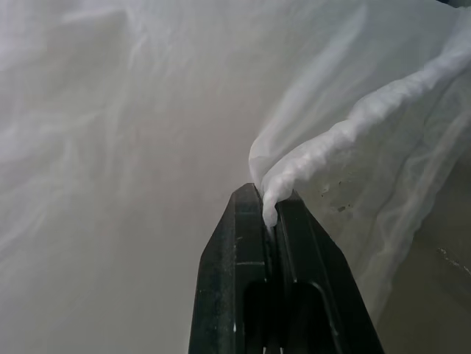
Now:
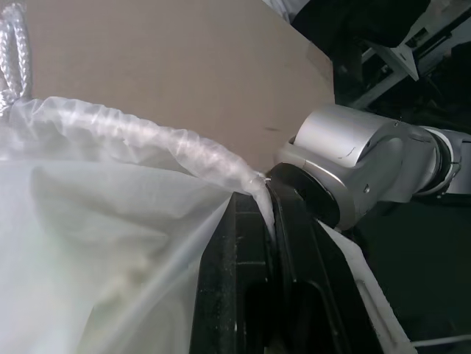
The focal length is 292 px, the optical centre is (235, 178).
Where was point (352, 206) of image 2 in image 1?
out of view
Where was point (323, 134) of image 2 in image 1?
out of view
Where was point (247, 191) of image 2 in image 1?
moved
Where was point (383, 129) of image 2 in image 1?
out of view
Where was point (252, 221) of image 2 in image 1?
on the gripper
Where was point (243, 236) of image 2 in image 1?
on the gripper
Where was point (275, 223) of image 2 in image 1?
on the gripper
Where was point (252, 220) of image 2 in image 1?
on the gripper
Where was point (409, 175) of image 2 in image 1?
out of view
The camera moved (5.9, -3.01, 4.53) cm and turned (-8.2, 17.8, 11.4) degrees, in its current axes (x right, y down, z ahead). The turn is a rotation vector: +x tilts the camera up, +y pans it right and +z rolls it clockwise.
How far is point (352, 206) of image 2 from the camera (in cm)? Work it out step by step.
Match in image 1: out of view, so can't triangulate
Estimated depth ≈ 15.8 cm
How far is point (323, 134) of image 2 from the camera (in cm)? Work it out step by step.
Match in image 1: out of view, so can't triangulate
Estimated depth ≈ 16.6 cm
